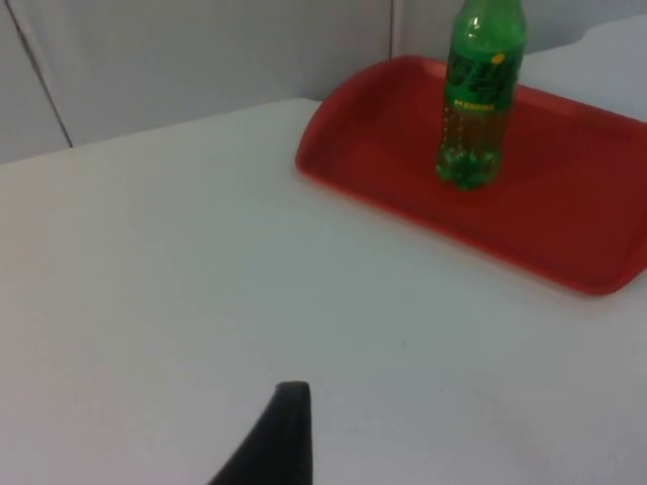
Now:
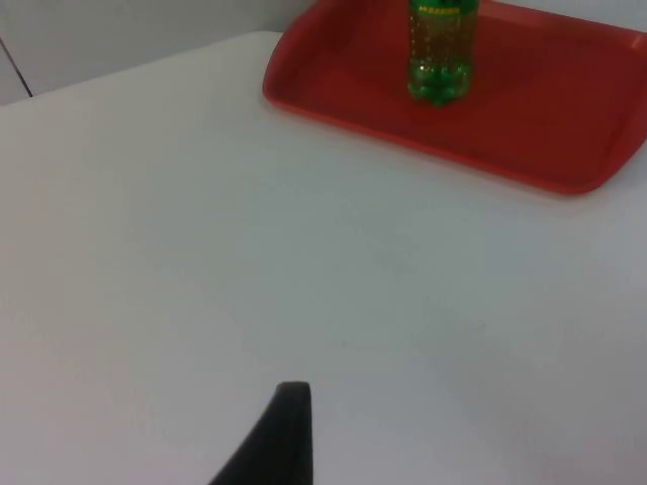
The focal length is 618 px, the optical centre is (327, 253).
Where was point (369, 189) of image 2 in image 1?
[392, 270]
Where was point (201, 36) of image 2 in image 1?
[241, 99]
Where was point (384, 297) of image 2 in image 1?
[400, 387]
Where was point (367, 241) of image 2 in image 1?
[386, 326]
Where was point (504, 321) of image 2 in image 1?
[517, 424]
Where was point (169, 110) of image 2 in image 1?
[204, 171]
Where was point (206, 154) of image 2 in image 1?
[237, 219]
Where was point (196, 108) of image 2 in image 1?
[230, 172]
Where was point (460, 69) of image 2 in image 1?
[489, 156]
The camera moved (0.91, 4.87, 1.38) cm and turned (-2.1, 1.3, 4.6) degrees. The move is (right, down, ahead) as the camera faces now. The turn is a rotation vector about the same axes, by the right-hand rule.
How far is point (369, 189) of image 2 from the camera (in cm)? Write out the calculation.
Same point in image 1: (392, 270)
Lens distortion: small
With the camera's turn undone = (392, 270) rotated by (2.1, -1.3, -4.6) degrees = (378, 243)
Disparity in y = 243 − 189 = 54 px
Pixels from centre = 243 − 253 = -10 px
Depth = (focal length × move down − pixels from centre × move ahead) ÷ disparity = (618 × 4.87 − (-10) × 1.38) ÷ 54 = (3009.66 − (-13.8)) ÷ 54 = 3023.46 ÷ 54 = 56.0 cm
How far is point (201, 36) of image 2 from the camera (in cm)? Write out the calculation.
Same point in image 1: (241, 99)
Lens distortion: small
With the camera's turn undone = (241, 99) rotated by (2.1, -1.3, -4.6) degrees = (213, 82)
Disparity in y = 82 − 36 = 46 px
Pixels from centre = 82 − 253 = -171 px
Depth = (focal length × move down − pixels from centre × move ahead) ÷ disparity = (618 × 4.87 − (-171) × 1.38) ÷ 46 = (3009.66 − (-235.98)) ÷ 46 = 3245.64 ÷ 46 = 70.6 cm
